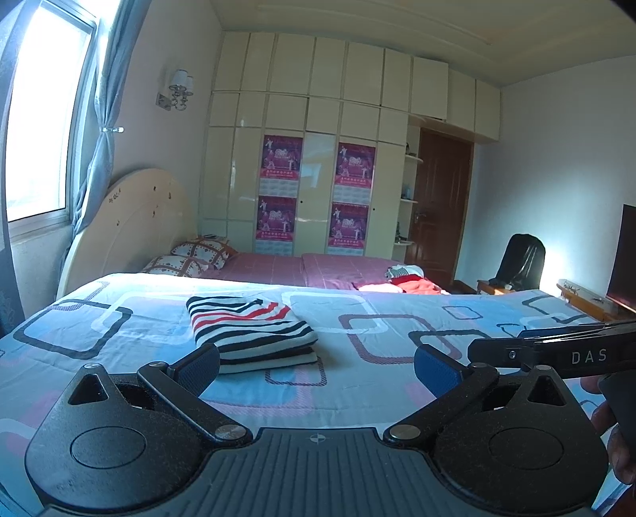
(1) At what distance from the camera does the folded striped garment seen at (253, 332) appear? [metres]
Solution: Close to 0.52 m.
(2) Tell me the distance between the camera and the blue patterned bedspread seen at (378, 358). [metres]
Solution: The blue patterned bedspread seen at (378, 358) sits about 0.58 m away.
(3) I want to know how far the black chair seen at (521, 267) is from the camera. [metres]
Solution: Its depth is about 2.54 m.
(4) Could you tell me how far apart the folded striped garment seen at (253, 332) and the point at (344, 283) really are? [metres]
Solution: Best guess: 1.31 m.
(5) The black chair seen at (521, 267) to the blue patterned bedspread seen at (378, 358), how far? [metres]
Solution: ~2.75 m
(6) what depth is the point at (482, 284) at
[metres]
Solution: 2.76 m or so.
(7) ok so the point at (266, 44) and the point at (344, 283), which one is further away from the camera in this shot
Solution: The point at (266, 44) is deeper.
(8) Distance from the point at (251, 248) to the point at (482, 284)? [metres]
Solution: Straight line: 2.41 m.
